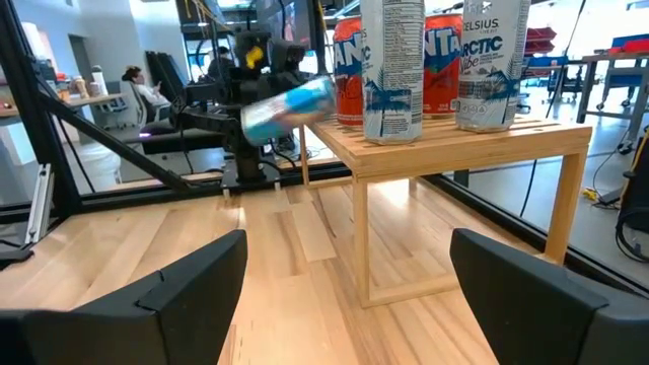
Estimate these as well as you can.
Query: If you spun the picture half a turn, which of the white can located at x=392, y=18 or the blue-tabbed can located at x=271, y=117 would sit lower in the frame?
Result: the white can
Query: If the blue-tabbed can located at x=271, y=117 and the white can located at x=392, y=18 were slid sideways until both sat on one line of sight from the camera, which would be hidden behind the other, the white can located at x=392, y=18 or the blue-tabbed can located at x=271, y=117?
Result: the blue-tabbed can
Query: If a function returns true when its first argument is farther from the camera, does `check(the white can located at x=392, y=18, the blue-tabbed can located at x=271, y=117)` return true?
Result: no
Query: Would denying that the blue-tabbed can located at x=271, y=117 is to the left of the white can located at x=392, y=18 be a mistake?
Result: yes
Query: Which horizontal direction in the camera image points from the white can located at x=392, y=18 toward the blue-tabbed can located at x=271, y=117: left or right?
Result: left
